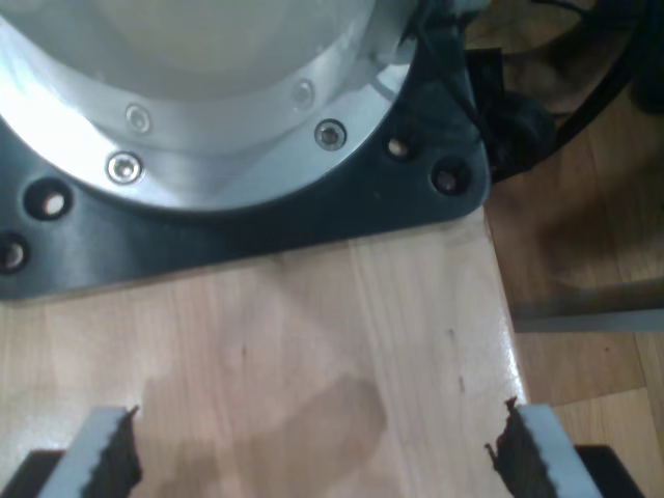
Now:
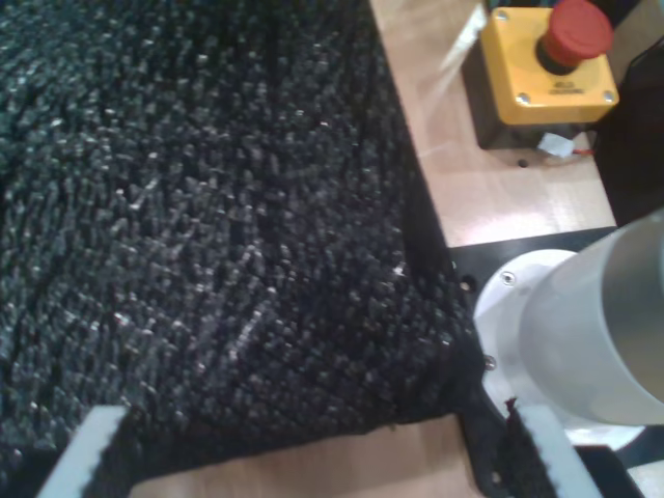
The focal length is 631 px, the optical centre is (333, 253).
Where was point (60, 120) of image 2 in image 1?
out of view
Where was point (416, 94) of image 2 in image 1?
out of view
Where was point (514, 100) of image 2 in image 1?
out of view
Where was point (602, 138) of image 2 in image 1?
out of view
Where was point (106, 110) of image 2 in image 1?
out of view
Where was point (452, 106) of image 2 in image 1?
out of view
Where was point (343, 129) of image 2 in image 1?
out of view
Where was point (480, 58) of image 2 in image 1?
out of view
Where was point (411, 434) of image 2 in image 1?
out of view
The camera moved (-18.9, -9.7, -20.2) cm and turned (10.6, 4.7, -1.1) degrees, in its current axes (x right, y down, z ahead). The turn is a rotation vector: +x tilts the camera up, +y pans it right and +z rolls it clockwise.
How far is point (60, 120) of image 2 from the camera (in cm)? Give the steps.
Same point in image 1: out of view, so can't triangulate
Depth ≈ 28.6 cm
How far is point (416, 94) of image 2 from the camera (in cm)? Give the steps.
Same point in image 1: out of view, so can't triangulate
Depth ≈ 42.9 cm
